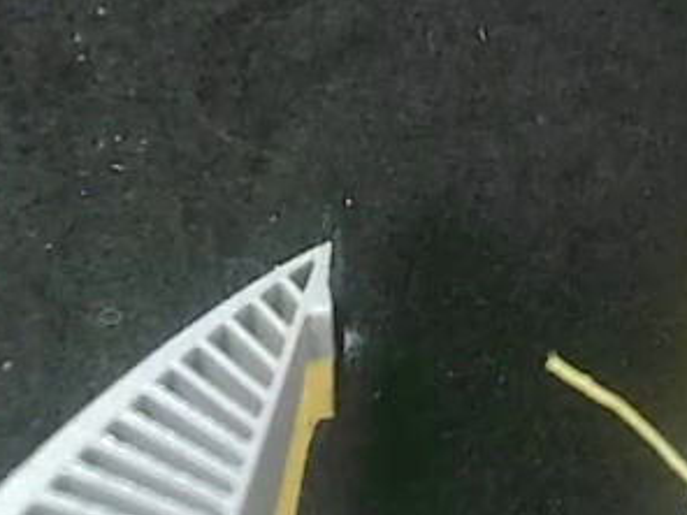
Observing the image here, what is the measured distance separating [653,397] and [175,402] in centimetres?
7.2

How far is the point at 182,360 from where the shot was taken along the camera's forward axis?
106 millimetres

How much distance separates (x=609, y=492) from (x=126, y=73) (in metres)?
0.087

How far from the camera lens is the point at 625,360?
0.473 feet

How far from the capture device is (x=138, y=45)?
0.485 feet

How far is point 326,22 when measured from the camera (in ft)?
0.483

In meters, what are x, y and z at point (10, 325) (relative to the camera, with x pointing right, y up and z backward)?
(-0.043, -0.008, -0.146)

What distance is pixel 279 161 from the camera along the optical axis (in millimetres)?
147

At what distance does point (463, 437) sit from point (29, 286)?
0.199ft

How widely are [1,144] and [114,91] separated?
16 mm

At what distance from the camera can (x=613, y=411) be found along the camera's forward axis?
0.144 meters

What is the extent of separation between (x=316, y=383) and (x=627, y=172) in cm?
5.8

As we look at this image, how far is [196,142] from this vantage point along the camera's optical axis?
0.147 meters

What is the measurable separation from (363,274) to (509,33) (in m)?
0.040

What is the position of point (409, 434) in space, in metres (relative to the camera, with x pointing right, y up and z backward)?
(0.009, -0.023, -0.145)

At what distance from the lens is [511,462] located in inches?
5.67

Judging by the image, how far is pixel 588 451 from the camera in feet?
0.472

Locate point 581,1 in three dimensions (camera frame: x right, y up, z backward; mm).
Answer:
(34, 37, -147)
